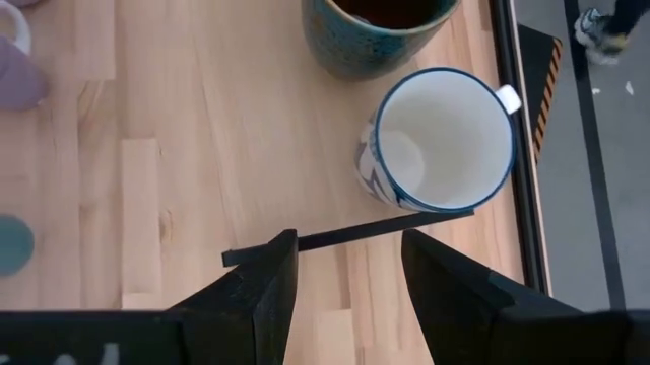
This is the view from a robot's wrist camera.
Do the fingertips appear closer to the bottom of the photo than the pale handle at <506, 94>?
yes
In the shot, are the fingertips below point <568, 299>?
no
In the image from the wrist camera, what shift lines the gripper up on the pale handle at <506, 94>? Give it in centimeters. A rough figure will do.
11cm to the right, 4cm up
